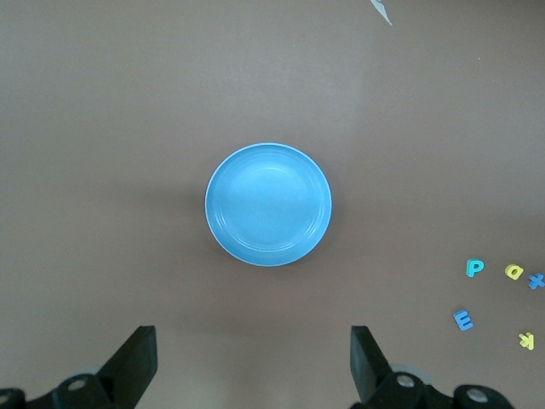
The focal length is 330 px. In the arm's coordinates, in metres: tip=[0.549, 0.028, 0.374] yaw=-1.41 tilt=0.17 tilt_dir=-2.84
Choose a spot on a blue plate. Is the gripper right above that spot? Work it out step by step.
Blue plate: at (267, 202)
Where the gripper would land: (262, 188)
Gap right in the picture: about 0.007 m
Gap up in the picture: about -0.022 m
Picture right, in the arm's axes = (cos(yaw), sin(yaw)) = (cos(-1.41), sin(-1.41)) = (0.160, -0.987)
Picture up, in the arm's axes = (-sin(yaw), cos(yaw)) = (0.987, 0.160)
Move = gap right * picture right + gap up * picture up = 0.007 * (0.160, -0.987) + (-0.022) * (0.987, 0.160) = (-0.021, -0.010) m
Target = tip + move = (0.549, 0.028) + (-0.021, -0.010) = (0.528, 0.018) m
Length of the move = sqrt((-0.021)^2 + (-0.010)^2) = 0.023 m
Lined up (within 0.02 m)? 0.023 >= 0.02, so no
